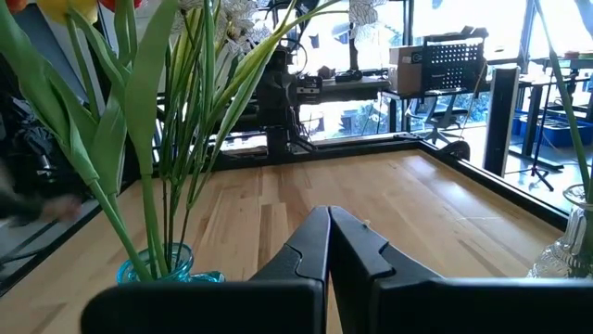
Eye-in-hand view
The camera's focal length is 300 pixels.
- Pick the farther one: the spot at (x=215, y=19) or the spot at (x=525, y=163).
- The spot at (x=525, y=163)
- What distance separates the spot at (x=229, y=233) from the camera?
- 0.47 metres
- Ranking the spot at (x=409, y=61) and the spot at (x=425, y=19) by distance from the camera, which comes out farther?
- The spot at (x=425, y=19)
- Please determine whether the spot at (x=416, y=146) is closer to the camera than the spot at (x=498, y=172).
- Yes
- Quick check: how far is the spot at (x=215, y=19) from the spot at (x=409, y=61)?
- 2.44 metres
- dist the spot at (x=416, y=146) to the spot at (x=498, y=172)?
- 2.17 metres
